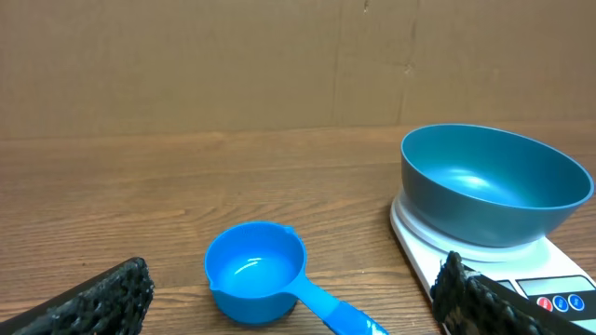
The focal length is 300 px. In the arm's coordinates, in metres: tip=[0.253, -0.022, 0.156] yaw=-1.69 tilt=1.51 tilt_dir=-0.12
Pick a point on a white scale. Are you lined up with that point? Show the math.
White scale: at (559, 278)
Going straight down, the gripper lands: below the image
Error right in the image ≈ 0.244 m
Error up in the image ≈ 0.125 m
Image right, in the arm's axes = (cos(yaw), sin(yaw)) = (cos(-1.69), sin(-1.69)) = (-0.119, -0.993)
Image up, in the arm's axes = (-sin(yaw), cos(yaw)) = (0.993, -0.119)
Move = error right × image right + error up × image up = 0.244 × (-0.119, -0.993) + 0.125 × (0.993, -0.119) = (0.095, -0.257) m
New position = tip + move = (0.253, -0.022) + (0.095, -0.257) = (0.348, -0.279) m
Length of the move = √(0.095² + (-0.257)²) = 0.274 m
Lined up (within 0.02 m)? 0.274 ≥ 0.02, so no
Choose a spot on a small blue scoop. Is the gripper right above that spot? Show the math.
Small blue scoop: at (256, 273)
Going straight down, the gripper lands: below the image
Error right in the image ≈ -0.036 m
Error up in the image ≈ 0.134 m
Image right, in the arm's axes = (cos(yaw), sin(yaw)) = (cos(-1.69), sin(-1.69)) = (-0.119, -0.993)
Image up, in the arm's axes = (-sin(yaw), cos(yaw)) = (0.993, -0.119)
Move = error right × image right + error up × image up = -0.036 × (-0.119, -0.993) + 0.134 × (0.993, -0.119) = (0.137, 0.020) m
New position = tip + move = (0.253, -0.022) + (0.137, 0.020) = (0.390, -0.002) m
Length of the move = √(0.137² + 0.020²) = 0.138 m
Lined up (within 0.02 m)? 0.138 ≥ 0.02, so no
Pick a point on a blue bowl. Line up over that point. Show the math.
Blue bowl: at (493, 182)
Going straight down, the gripper lands: below the image
Error right in the image ≈ 0.239 m
Error up in the image ≈ 0.244 m
Image right, in the arm's axes = (cos(yaw), sin(yaw)) = (cos(-1.69), sin(-1.69)) = (-0.119, -0.993)
Image up, in the arm's axes = (-sin(yaw), cos(yaw)) = (0.993, -0.119)
Move = error right × image right + error up × image up = 0.239 × (-0.119, -0.993) + 0.244 × (0.993, -0.119) = (0.214, -0.266) m
New position = tip + move = (0.253, -0.022) + (0.214, -0.266) = (0.467, -0.288) m
Length of the move = √(0.214² + (-0.266)²) = 0.341 m
Lined up to begin with (within 0.02 m)? 0.341 ≥ 0.02, so no
